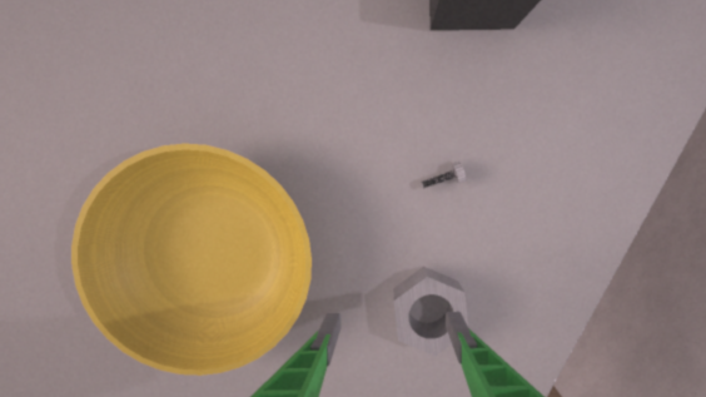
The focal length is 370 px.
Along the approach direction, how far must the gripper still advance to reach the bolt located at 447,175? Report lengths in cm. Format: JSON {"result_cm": 4.7}
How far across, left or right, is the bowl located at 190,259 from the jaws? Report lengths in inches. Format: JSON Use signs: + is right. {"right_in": -4.5}
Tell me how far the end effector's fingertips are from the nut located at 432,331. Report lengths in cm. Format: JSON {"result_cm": 5.6}
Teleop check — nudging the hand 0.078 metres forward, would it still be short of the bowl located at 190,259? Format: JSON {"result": false}
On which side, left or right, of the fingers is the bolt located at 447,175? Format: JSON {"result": "right"}
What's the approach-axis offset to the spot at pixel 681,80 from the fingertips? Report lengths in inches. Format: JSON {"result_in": 2.1}
